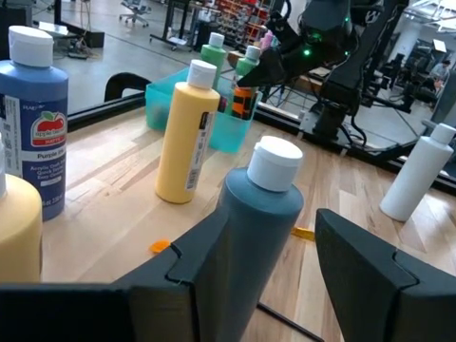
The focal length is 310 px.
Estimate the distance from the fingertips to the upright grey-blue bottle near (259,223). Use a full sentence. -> Right now, the upright grey-blue bottle near (259,223) is 0.058 m from the gripper tips.
